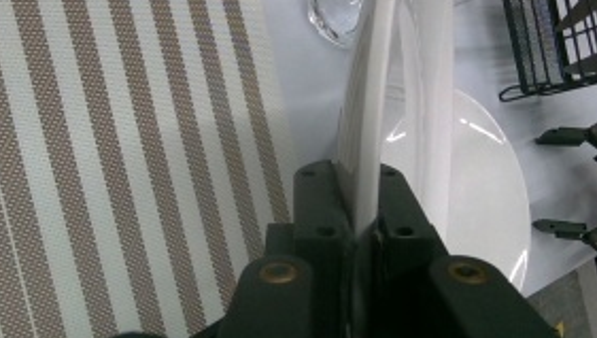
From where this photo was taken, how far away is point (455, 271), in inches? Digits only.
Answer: 2.9
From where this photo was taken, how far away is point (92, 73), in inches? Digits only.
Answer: 9.4
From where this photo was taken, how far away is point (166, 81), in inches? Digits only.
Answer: 10.3
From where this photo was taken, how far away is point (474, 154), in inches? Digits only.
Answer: 14.9
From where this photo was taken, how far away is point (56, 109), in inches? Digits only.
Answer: 9.0
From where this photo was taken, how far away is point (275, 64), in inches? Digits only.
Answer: 11.9
